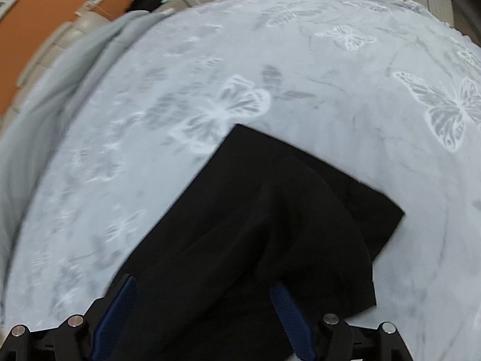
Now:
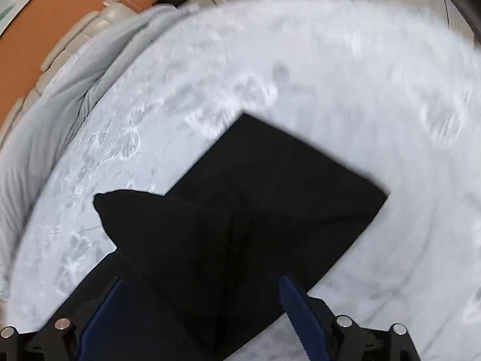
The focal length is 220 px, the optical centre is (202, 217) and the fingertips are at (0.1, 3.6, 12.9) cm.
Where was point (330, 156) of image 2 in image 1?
[339, 170]
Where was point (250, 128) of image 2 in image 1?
[247, 139]
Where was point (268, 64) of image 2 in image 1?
[256, 67]
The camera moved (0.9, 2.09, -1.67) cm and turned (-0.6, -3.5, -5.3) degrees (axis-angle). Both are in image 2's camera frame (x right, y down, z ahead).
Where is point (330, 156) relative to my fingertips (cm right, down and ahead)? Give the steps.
In image 1: (339, 170)
Lens distortion: noticeable, but triangulation still works here
With the camera's turn undone = (339, 170) rotated by (0.6, 3.5, 5.3) degrees = (363, 180)
Disparity in x = 363 - 330 = 33 px
Pixels from centre = 363 - 202 = 161 px
Depth = (focal length * move right - pixels from centre * move ahead) / disparity = (220 * 0.9 - 161 * (-1.67)) / 33 = (198 - (-268.87)) / 33 = 466.87 / 33 = 14.1 cm
Right of the camera: about 9.7 cm
Down from the camera: about -4.6 cm
Offset = (right, down, depth) - fingertips = (9.7, -4.6, 14.1) - (0.1, 3.6, 12.9) = (9.6, -8.2, 1.2) cm
If I closed now, would that point be between the fingertips? no
